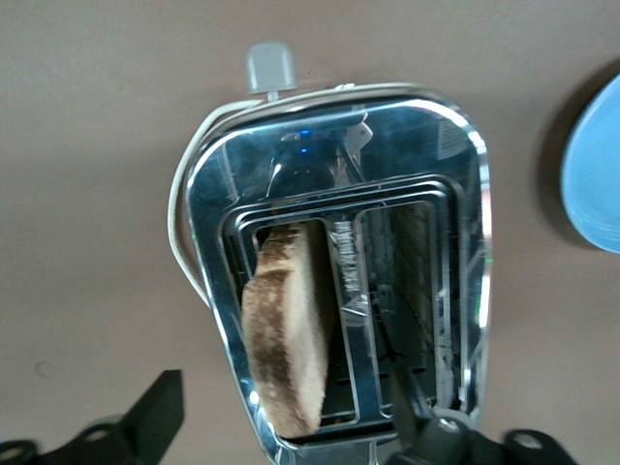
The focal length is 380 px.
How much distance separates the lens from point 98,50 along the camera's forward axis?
31.3cm

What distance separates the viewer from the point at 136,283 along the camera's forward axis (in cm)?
39.3

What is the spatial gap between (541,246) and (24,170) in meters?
0.519

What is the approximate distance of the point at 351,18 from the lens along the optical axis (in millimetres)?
312

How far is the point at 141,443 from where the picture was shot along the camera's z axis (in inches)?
4.55

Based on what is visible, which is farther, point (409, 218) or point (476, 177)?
point (409, 218)

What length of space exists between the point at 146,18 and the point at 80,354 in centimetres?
35.7

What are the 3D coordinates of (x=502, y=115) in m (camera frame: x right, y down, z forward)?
(0.176, -0.112, 0.346)

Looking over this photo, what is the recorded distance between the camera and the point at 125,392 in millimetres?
446

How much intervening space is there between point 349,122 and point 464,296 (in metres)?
0.114

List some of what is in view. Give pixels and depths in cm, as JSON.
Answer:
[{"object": "toast slice", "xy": [287, 330], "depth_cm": 16.3}]

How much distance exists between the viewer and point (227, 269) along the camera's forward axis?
19.2 cm

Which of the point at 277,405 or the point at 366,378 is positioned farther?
the point at 366,378

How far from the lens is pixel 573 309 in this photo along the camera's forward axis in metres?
0.431

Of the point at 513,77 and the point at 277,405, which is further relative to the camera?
the point at 513,77

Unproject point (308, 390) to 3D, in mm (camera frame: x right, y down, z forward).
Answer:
(-2, 76, 185)

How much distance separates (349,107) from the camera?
0.167 m

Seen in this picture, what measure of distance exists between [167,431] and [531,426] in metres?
0.535
